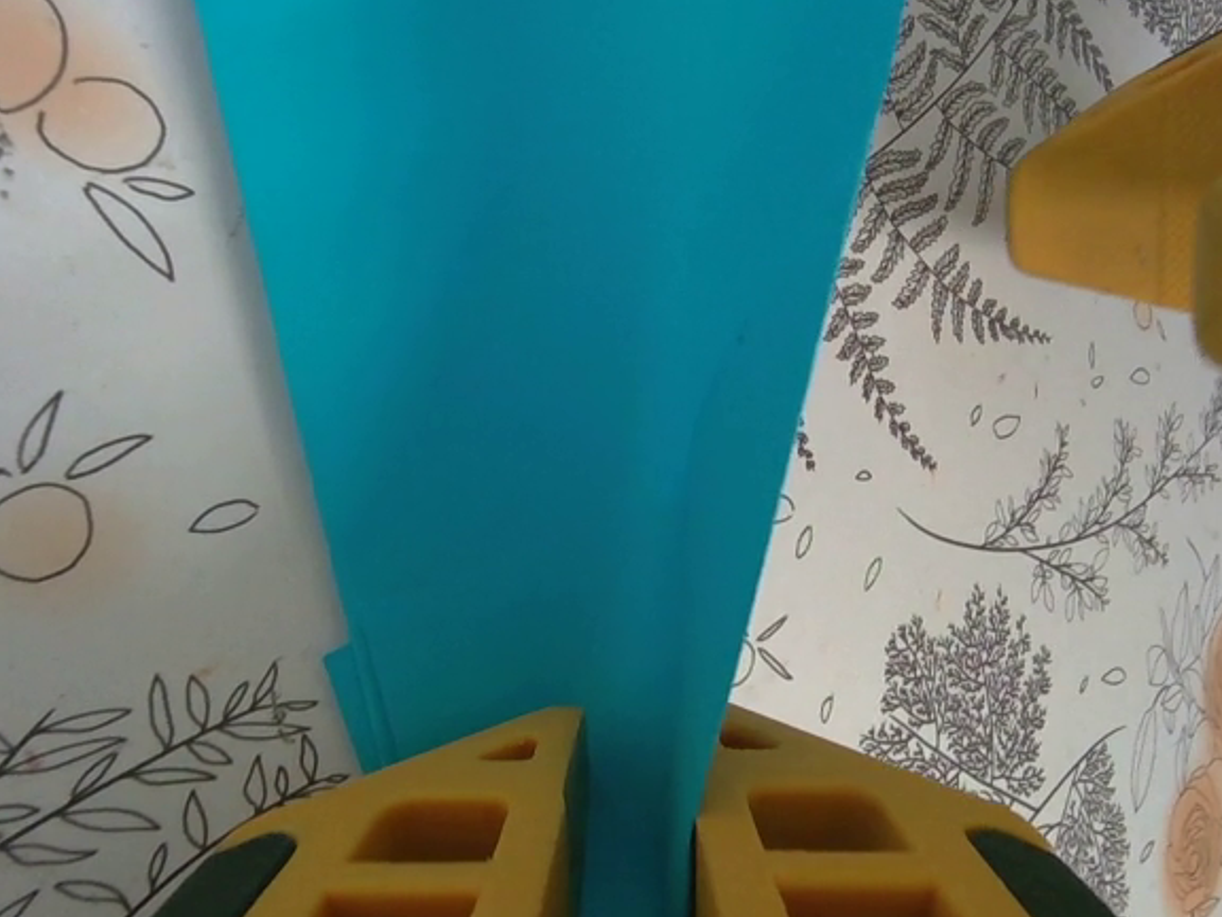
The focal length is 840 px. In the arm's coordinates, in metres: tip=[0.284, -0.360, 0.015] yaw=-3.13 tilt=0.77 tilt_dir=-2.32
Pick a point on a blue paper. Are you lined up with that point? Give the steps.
Blue paper: at (550, 156)
Going straight down, the gripper lands at: (627, 742)
Offset right in the image ≈ -0.009 m
Offset up in the image ≈ 0.066 m
Image right, in the arm's axes = (cos(yaw), sin(yaw)) = (cos(-3.13), sin(-3.13)) = (-1.000, -0.012)
Image up, in the arm's axes = (-sin(yaw), cos(yaw)) = (0.012, -1.000)
Move = offset right × image right + offset up × image up = -0.009 × (-1.000, -0.012) + 0.066 × (0.012, -1.000) = (0.010, -0.066) m
Goal = tip + move = (0.284, -0.360) + (0.010, -0.066) = (0.294, -0.426) m
Length of the move = √(0.010² + (-0.066)²) = 0.067 m
Lined up (within 0.02 m)? 0.067 ≥ 0.02, so no
